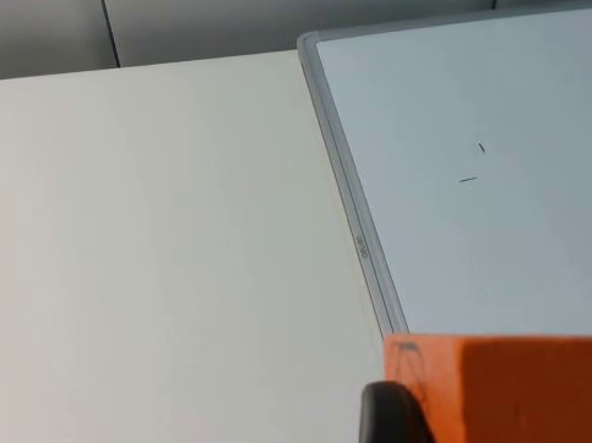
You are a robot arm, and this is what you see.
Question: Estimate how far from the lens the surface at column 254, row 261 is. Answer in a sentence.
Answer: From the look of it, the surface at column 254, row 261 is 55.8 cm from the camera.

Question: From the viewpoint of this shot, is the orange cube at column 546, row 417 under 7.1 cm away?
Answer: no

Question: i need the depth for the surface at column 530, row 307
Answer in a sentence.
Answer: The z-distance from the camera to the surface at column 530, row 307 is 51.1 cm.

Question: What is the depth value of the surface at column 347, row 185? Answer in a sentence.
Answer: Measured from the camera, the surface at column 347, row 185 is 60.5 cm away.

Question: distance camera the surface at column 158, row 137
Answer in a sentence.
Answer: In this image, the depth of the surface at column 158, row 137 is roughly 66.6 cm.

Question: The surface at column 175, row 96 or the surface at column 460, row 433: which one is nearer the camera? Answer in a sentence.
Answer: Between the surface at column 175, row 96 and the surface at column 460, row 433, the one that comes first in depth is the surface at column 460, row 433.

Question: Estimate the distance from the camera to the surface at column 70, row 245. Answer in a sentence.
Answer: From the look of it, the surface at column 70, row 245 is 57.6 cm from the camera.

